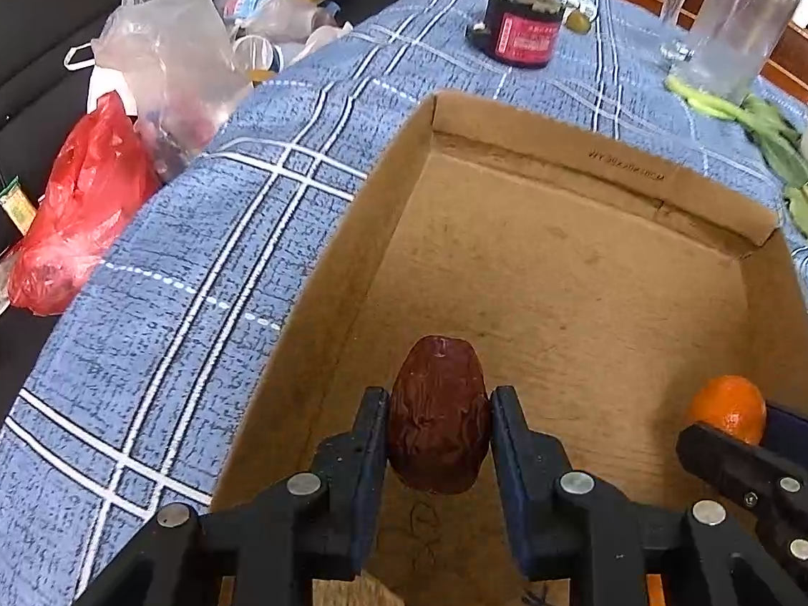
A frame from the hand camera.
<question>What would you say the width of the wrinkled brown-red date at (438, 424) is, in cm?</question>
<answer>2.6</answer>
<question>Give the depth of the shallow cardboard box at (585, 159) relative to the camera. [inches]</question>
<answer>7.9</answer>
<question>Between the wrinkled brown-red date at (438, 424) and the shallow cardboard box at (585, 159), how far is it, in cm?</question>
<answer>15.6</answer>
